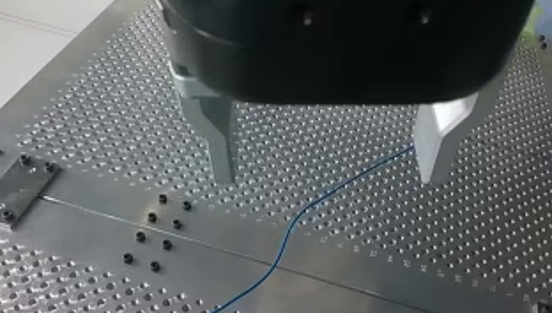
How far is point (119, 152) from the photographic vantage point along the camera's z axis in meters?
0.689

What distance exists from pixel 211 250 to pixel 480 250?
1.068ft

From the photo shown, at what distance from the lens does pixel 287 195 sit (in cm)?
67.5

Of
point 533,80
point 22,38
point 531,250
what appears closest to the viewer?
point 531,250

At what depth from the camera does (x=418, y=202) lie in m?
0.698

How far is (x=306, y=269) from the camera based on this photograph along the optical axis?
59.9 centimetres

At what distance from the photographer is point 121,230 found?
0.602m

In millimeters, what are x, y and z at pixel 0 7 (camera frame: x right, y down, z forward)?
(-1006, -544, 1995)

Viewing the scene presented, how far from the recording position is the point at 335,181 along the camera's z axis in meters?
0.707

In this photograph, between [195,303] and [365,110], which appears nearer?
[195,303]

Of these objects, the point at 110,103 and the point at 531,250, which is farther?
the point at 110,103

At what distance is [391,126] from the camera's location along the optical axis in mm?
804

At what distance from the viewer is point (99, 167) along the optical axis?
2.185 ft

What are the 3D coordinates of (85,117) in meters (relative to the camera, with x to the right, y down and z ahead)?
(-0.254, -0.052, 0.726)

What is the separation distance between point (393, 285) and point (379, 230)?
0.076 metres

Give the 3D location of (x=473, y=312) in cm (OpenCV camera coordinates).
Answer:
(21.7, 17.1, 58.9)

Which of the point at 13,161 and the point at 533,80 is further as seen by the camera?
the point at 533,80

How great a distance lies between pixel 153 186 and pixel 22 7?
163.0 cm

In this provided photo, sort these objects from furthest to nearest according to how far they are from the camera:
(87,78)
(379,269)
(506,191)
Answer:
1. (87,78)
2. (506,191)
3. (379,269)

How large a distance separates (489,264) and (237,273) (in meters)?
0.301

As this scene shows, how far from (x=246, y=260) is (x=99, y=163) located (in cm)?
22.6

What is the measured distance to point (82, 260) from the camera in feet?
1.866

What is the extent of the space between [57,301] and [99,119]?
273 mm
